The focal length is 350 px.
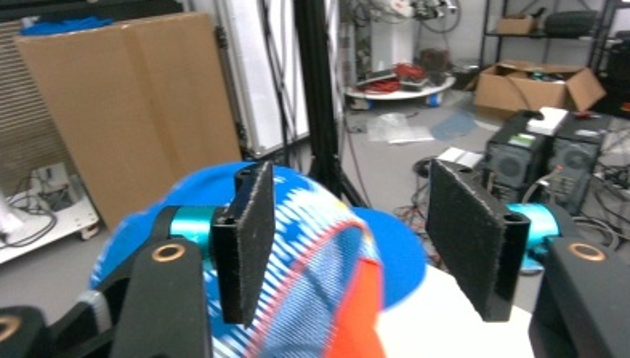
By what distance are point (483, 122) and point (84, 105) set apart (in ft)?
7.64

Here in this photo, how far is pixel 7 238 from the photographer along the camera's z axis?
1596mm

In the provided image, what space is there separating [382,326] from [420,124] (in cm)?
226.5

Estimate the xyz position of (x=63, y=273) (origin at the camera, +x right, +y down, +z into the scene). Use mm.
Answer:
(-1079, 406, 1490)

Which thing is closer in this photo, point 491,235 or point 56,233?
point 491,235

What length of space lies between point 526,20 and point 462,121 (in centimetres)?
88.8

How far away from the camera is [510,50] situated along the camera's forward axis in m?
2.82

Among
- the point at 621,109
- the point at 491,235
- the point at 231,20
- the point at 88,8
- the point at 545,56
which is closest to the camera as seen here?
the point at 491,235

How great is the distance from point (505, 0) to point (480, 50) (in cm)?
43.8

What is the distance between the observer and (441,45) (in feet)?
10.15

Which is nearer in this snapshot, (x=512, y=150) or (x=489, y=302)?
(x=489, y=302)

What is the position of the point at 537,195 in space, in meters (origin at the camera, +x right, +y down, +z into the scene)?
(0.927, 0.067, 1.441)

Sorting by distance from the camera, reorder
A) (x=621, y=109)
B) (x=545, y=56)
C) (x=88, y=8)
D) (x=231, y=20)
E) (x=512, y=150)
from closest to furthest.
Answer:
(x=88, y=8) < (x=512, y=150) < (x=231, y=20) < (x=621, y=109) < (x=545, y=56)

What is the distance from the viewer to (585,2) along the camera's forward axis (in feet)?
8.02

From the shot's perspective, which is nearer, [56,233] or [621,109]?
[56,233]

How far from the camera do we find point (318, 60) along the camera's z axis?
119.2 centimetres

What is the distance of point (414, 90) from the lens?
2683mm

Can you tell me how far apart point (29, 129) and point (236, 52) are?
1.22 m

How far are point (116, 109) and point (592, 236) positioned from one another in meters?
2.02

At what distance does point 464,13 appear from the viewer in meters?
2.87

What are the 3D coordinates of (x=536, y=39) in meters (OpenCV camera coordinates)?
(1.715, -1.082, 2.663)

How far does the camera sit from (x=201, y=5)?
1693mm

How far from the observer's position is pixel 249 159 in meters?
2.03
